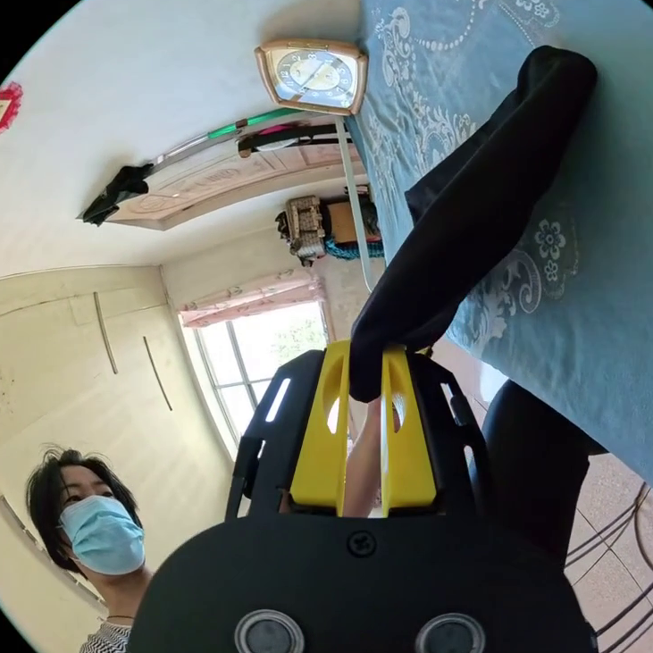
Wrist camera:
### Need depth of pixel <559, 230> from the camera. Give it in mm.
166mm

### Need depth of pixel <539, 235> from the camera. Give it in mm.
198mm

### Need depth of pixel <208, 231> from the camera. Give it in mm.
3286mm

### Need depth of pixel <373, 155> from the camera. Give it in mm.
998mm

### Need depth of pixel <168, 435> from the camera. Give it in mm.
3590mm

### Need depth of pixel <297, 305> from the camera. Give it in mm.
4077mm

